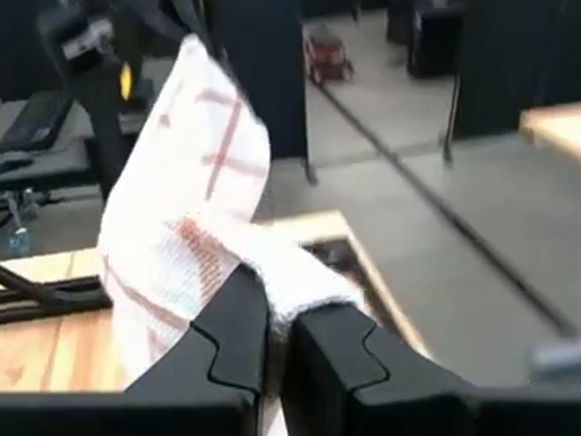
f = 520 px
| the spot at pixel x=463, y=339 camera distance | 209 centimetres |
| the spot at pixel x=572, y=19 z-depth | 298 centimetres |
| the spot at pixel x=350, y=222 to the spot at pixel x=551, y=288 depth separation | 47 centimetres |
| the spot at pixel x=500, y=202 distance to camera | 298 centimetres |
| extra camera distance the spot at pixel x=572, y=364 compared to the spot at pixel x=120, y=19 | 153 centimetres |
